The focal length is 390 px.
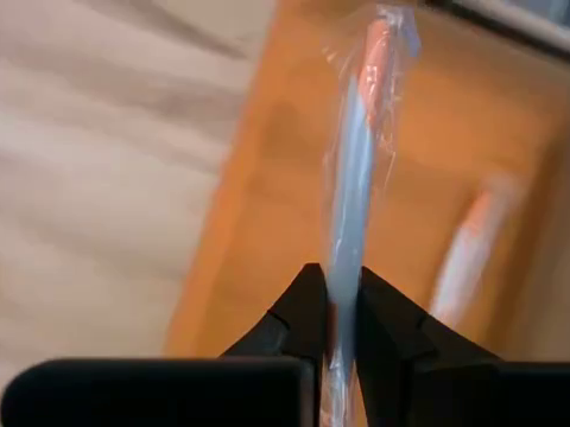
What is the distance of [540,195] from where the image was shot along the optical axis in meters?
0.231

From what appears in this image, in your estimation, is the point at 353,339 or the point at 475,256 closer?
the point at 353,339

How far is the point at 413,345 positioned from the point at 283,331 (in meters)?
0.022

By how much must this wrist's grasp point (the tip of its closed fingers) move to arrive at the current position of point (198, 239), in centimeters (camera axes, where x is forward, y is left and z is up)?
(11.0, 6.3, 0.5)

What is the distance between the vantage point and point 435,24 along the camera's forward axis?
222 millimetres

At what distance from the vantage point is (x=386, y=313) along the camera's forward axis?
0.245ft

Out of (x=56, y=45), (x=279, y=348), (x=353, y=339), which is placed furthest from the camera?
(x=56, y=45)

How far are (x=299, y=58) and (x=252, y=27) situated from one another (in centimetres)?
3.2

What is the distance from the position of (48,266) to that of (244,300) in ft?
0.351

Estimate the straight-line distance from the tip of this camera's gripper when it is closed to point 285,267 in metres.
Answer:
0.117

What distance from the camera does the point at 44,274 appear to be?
0.212m

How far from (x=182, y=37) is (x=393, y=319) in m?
0.202

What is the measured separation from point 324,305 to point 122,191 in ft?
0.552

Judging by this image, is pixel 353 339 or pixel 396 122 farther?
pixel 396 122

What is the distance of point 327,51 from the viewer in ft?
0.732

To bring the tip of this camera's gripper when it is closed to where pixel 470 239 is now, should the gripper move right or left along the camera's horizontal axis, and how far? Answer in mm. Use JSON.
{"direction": "right", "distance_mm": 95}

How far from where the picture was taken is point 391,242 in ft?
0.748

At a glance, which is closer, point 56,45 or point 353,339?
point 353,339

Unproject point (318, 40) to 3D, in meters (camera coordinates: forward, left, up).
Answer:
(0.223, -0.020, 0.100)

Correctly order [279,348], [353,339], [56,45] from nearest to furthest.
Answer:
[279,348], [353,339], [56,45]

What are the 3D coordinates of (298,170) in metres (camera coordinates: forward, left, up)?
(0.223, -0.008, 0.025)

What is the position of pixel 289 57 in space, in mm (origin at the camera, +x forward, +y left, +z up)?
(222, -2, 89)

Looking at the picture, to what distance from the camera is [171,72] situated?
8.51 inches

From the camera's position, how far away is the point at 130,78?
214 mm

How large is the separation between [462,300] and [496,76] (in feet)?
0.444

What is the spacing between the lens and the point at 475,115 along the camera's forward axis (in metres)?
0.224

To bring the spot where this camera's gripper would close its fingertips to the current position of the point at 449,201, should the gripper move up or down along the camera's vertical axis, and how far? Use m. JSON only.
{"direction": "up", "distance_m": 0.026}
